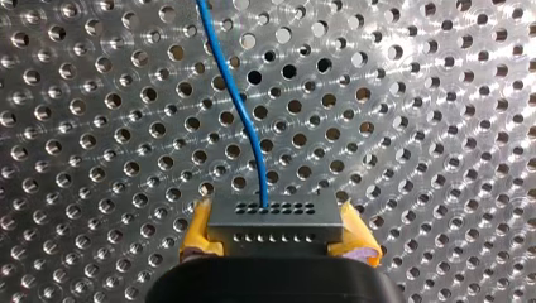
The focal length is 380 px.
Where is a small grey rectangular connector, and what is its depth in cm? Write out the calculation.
Pixel: (288, 229)
Opposite edges: (207, 225), (341, 224)
Size in pixels = √((341 − 207)² + (225 − 224)²) = 134 px
Physical size ≈ 4.3 cm
Depth = focal length × physical size / size in pixels = 380 × 4.3 / 134 = 12.2 cm
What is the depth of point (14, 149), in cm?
21.9
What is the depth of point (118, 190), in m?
0.229
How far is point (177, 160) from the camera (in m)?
0.225
